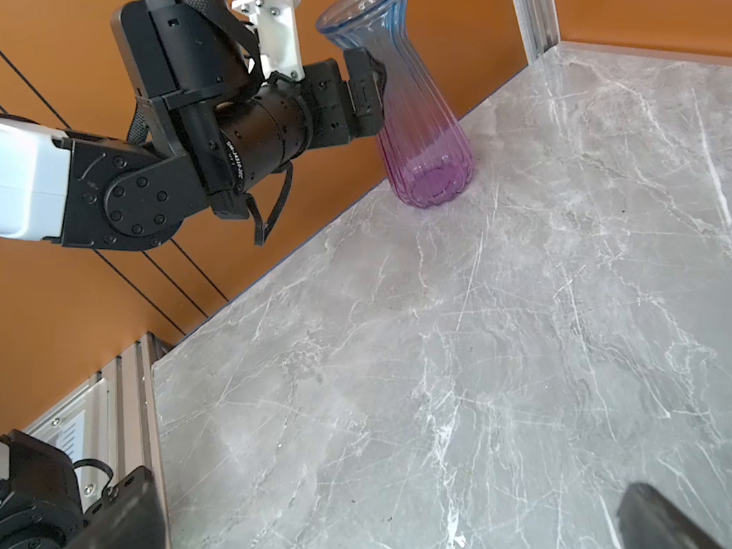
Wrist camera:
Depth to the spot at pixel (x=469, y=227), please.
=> 19.4 in
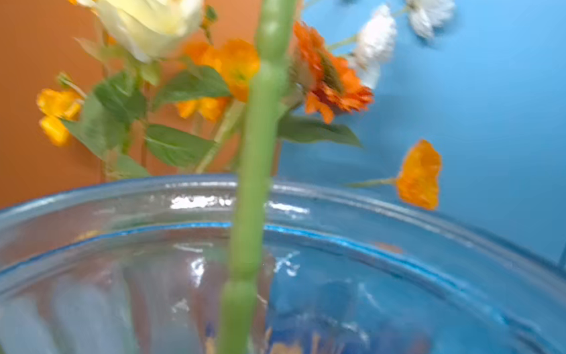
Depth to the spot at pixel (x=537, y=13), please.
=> 19.2 in
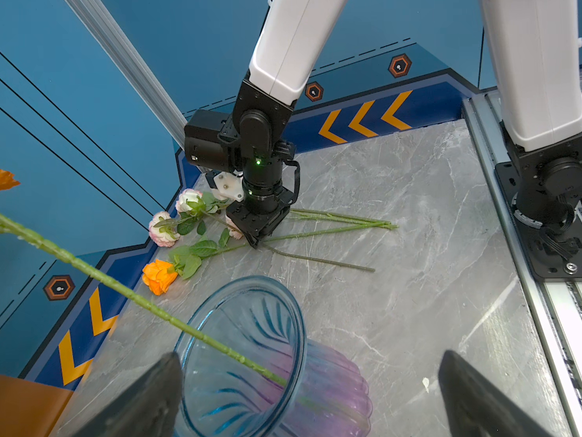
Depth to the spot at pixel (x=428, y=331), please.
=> 12.9 in
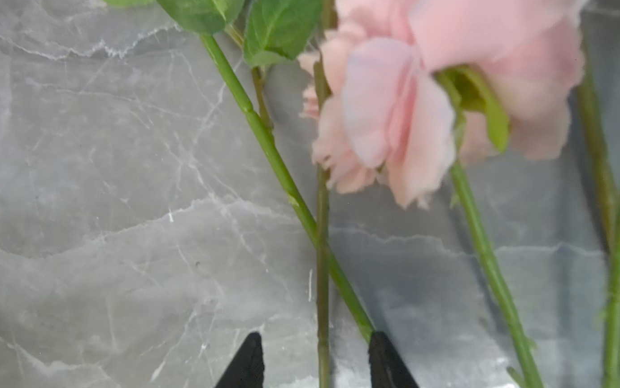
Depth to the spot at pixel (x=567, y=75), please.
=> 2.6 in
